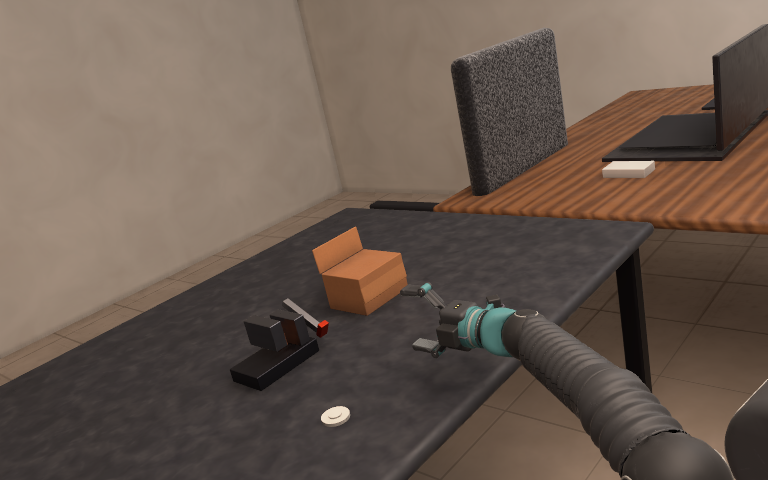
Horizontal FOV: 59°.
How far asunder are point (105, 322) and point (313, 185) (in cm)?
209.6

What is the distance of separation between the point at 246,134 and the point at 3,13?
1.755 meters

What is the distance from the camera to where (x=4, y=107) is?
3827 mm

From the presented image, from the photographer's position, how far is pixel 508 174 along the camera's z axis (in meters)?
2.418

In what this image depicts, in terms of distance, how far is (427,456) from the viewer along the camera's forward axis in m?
1.033

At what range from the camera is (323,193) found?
5.689 m

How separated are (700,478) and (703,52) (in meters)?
3.478

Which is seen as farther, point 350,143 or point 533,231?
point 350,143

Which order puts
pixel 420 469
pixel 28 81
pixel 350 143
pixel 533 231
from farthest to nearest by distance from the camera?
1. pixel 350 143
2. pixel 28 81
3. pixel 420 469
4. pixel 533 231

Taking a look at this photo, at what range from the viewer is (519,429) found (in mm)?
2299

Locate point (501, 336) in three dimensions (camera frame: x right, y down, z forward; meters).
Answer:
(0.186, 0.153, 1.069)

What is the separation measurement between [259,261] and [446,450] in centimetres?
90.7

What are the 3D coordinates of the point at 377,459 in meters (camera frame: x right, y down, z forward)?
(-0.010, 0.332, 1.021)

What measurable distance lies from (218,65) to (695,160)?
3.587m

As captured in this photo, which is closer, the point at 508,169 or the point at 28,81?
the point at 508,169

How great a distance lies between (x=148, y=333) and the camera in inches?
65.95

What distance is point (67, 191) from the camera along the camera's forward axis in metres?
4.118

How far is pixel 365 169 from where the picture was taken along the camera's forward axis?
557.4 cm

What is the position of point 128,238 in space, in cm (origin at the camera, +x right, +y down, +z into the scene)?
(-167.5, -1.0, 442.9)

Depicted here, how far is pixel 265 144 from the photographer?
520.5cm

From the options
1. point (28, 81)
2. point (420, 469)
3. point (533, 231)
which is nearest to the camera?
point (533, 231)

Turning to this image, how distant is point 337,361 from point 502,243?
612 millimetres

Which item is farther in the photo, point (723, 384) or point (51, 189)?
point (51, 189)
